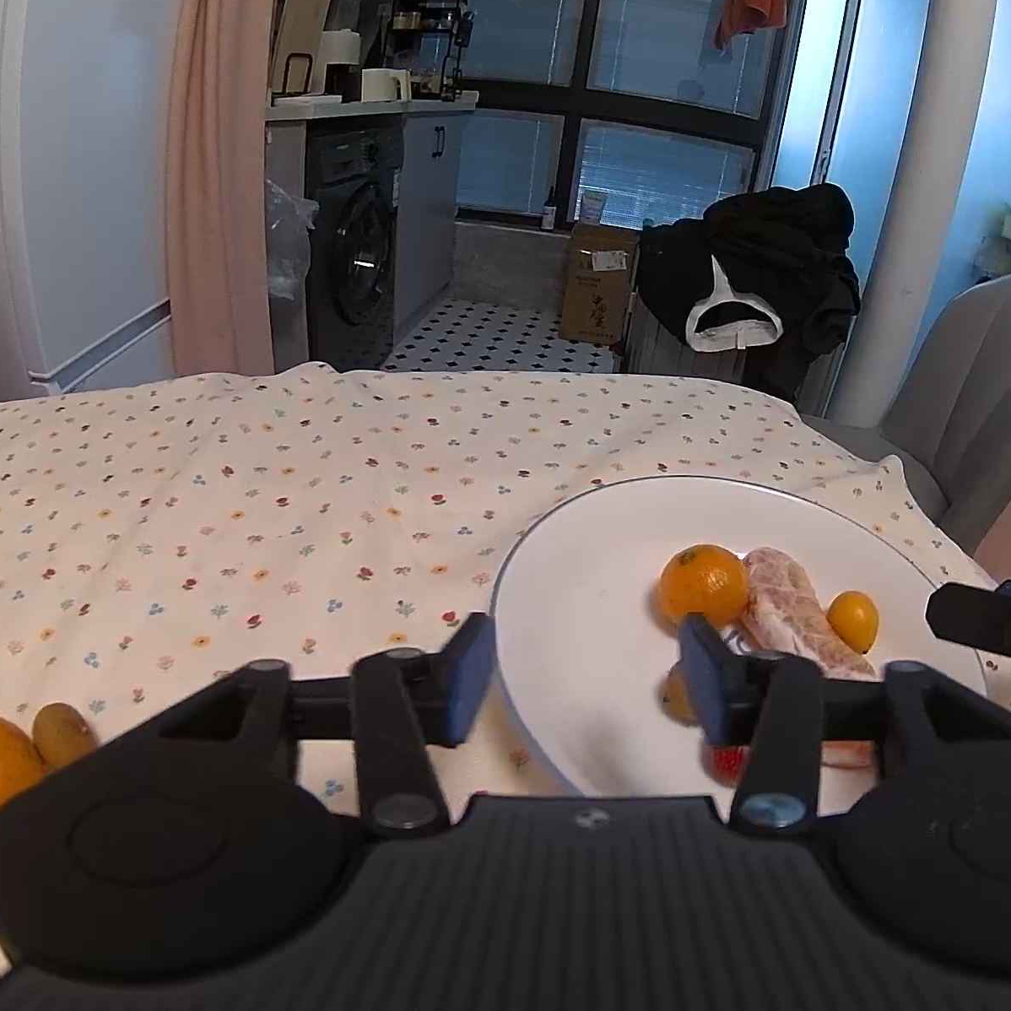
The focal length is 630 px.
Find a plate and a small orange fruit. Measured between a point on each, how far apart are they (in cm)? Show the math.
Plate: at (584, 639), depth ≈ 25.0 cm
Small orange fruit: at (705, 578), depth ≈ 24.9 cm
Difference across the image ≈ 5.5 cm
Depth difference = 25.0 - 24.9 = 0.1 cm
Straight-line distance = √(difference across the image² + depth difference²) = √(5.5² + 0.1²) = 5.5 cm
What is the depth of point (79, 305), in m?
0.689
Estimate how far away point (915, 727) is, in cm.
7.2
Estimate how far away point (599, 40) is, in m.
2.155
